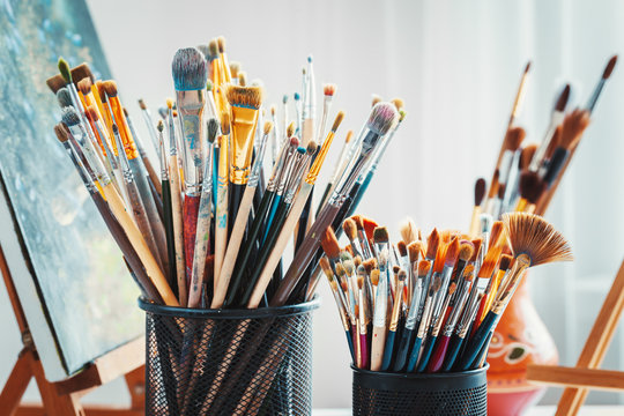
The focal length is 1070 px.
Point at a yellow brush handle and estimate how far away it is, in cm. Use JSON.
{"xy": [178, 228], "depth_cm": 58.3}
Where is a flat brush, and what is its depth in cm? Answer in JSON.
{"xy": [339, 195], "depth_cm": 59.3}
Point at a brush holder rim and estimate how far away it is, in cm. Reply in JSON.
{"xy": [228, 311], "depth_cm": 56.7}
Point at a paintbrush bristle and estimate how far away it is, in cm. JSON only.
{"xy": [535, 238], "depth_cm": 57.7}
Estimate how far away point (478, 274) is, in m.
0.58
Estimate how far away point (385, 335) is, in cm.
57.3
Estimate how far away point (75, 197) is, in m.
0.72
